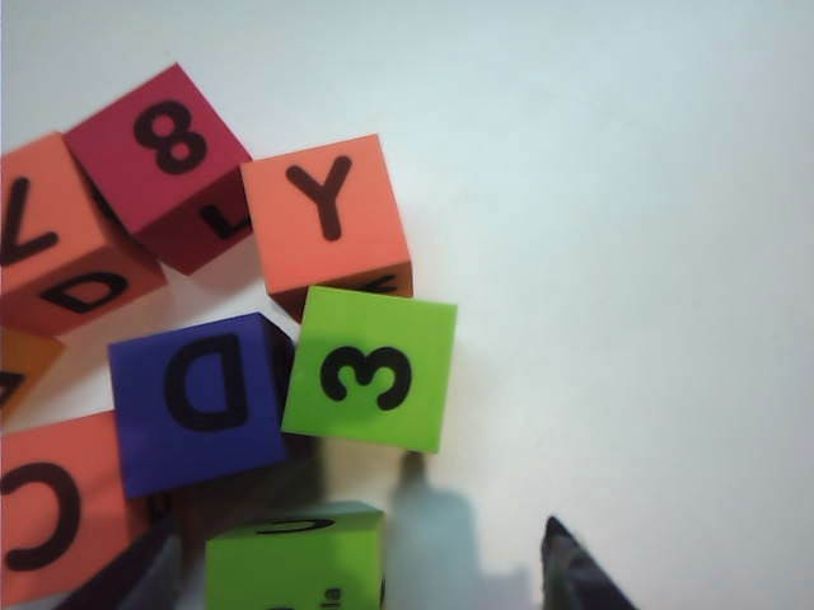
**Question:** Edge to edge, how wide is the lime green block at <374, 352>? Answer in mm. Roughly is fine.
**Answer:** About 50 millimetres.

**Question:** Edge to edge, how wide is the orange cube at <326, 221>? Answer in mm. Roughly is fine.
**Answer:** About 50 millimetres.

